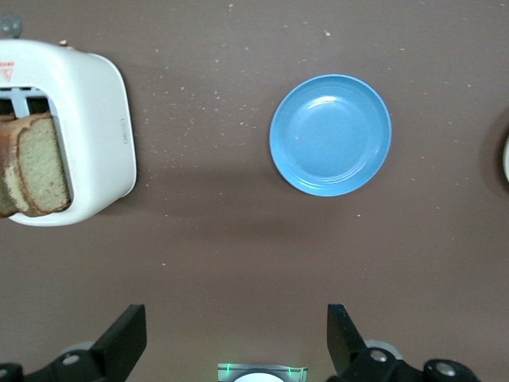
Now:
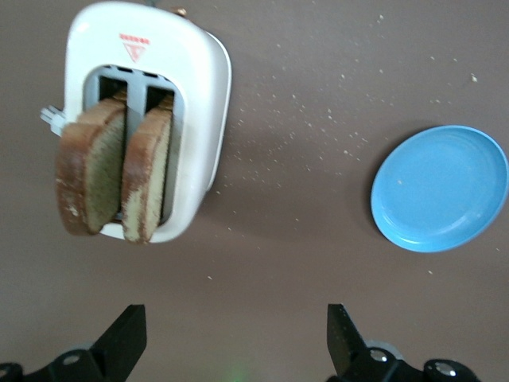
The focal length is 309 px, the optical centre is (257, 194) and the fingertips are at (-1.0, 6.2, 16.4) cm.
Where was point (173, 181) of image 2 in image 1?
[67, 167]
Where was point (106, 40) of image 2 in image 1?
out of view
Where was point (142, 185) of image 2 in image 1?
[12, 161]
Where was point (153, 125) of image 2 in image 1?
[23, 121]
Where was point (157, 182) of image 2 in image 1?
[47, 168]
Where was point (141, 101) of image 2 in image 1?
[25, 111]
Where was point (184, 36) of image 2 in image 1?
[38, 53]
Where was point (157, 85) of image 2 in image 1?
[32, 95]
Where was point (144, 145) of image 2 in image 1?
[8, 133]
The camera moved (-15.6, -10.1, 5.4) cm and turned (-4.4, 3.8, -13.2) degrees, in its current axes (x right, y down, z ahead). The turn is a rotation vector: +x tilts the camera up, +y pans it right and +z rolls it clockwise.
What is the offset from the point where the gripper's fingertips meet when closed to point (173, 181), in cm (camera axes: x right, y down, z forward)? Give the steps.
In image 1: (67, 167)
Lens distortion: small
Without the rotation = (67, 167) rotated by (4.4, -3.8, 13.2) degrees = (49, 93)
Shift in x = 49 - 173 = -124 px
Pixels from centre = 49 - 257 = -208 px
Depth = (focal length * move right - pixels from centre * move ahead) / shift = (309 * (-15.6) - (-208) * 5.4) / (-124) = (-4820.4 - (-1123.2)) / (-124) = -3697.2 / (-124) = 29.8 cm
Right of the camera = (x - centre x) * depth / focal length = (173 - 257) * 29.8 / 309 = -8.1 cm
Down from the camera = (y - centre y) * depth / focal length = (181 - 194) * 29.8 / 309 = -1.3 cm
From the fingertips = (right, down, depth) - fingertips = (-8.1, -1.3, 29.8) - (-1.0, 6.2, 16.4) = (-7.1, -7.5, 13.4) cm
Would closing now pinch that exact spot? no
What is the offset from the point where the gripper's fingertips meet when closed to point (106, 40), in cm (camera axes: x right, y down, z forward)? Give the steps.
In image 1: out of view, so can't triangulate
Depth: about 24.8 cm
Right of the camera = (x - centre x) * depth / focal length = (106 - 257) * 24.8 / 309 = -12.1 cm
Down from the camera = (y - centre y) * depth / focal length = (40 - 194) * 24.8 / 309 = -12.4 cm
From the fingertips = (right, down, depth) - fingertips = (-12.1, -12.4, 24.8) - (-1.0, 6.2, 16.4) = (-11.1, -18.6, 8.4) cm
Would closing now pinch that exact spot? no
